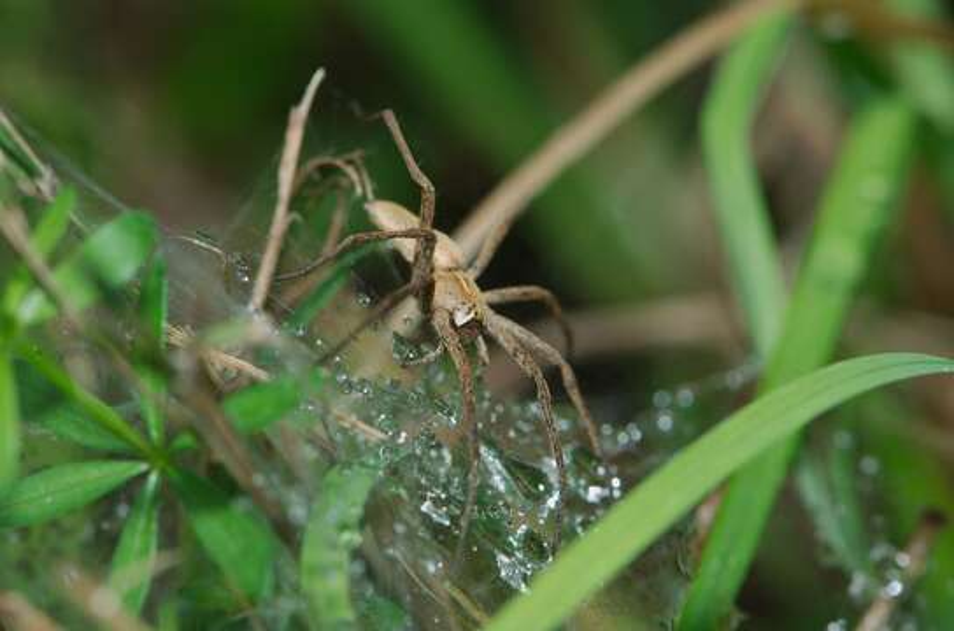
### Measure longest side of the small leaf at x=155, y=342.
15 mm.

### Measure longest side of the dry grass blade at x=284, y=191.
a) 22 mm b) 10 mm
a

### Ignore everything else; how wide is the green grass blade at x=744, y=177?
5 mm.

